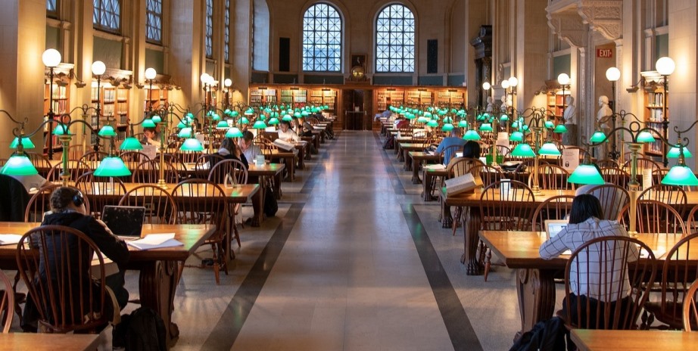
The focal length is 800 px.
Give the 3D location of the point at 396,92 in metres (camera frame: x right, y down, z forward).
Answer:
(2.26, -3.96, 38.34)

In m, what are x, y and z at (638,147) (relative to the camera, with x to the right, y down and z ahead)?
(1.87, -0.18, 5.19)

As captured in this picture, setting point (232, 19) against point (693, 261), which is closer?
point (693, 261)

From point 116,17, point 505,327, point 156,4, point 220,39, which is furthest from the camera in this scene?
point 220,39

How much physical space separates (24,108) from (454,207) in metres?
6.39

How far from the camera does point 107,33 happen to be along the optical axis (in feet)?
55.9

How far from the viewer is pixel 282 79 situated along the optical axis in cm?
3966

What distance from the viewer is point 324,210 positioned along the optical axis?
11156 mm

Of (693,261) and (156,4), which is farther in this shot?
(156,4)

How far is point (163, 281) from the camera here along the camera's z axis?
4.96 meters

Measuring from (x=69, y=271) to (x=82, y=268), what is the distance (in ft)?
0.34

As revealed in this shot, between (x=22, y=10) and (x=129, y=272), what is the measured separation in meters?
6.29

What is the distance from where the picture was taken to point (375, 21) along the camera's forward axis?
40156 millimetres

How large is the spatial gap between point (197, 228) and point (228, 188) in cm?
234

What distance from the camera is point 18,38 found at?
37.9ft

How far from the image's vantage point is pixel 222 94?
30.0 metres

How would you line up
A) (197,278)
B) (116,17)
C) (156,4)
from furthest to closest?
(156,4)
(116,17)
(197,278)

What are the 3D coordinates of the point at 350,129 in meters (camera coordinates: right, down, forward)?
(0.09, -2.21, 38.75)

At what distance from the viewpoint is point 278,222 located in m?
10.0

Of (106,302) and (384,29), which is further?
(384,29)

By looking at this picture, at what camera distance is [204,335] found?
5293 millimetres

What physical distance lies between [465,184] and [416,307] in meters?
1.56

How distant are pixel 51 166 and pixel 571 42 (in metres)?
12.2
